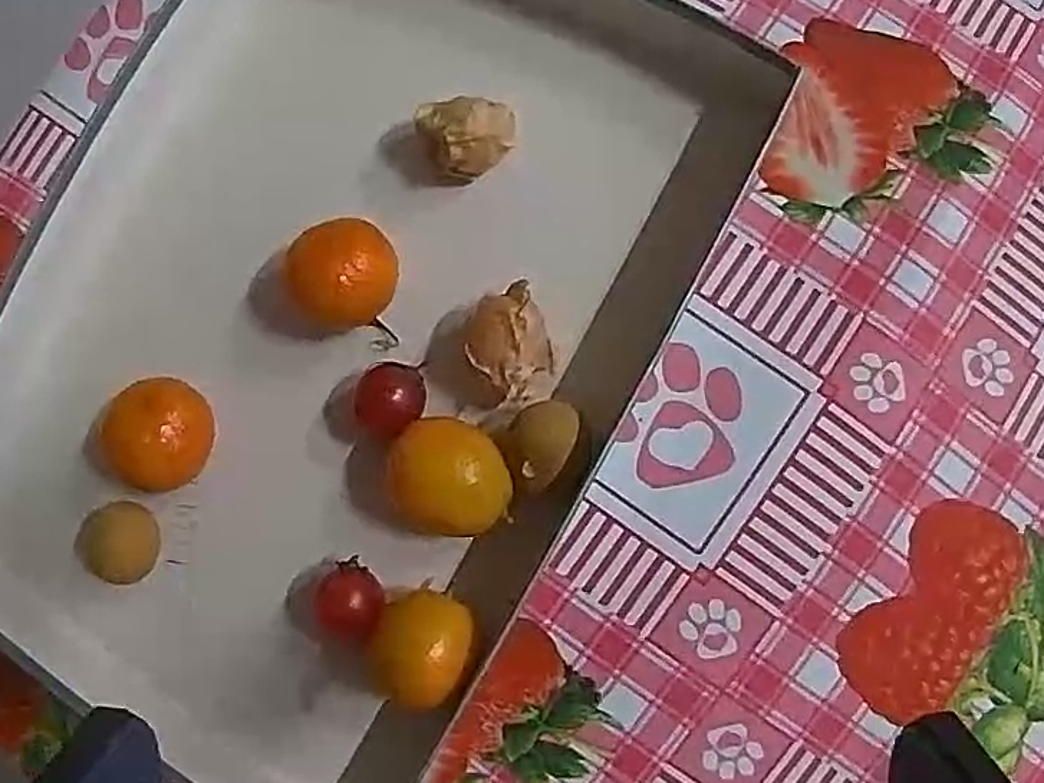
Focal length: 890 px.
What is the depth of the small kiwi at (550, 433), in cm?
24.8
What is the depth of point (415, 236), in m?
0.280
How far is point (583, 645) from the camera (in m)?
0.269
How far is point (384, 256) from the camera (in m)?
0.255
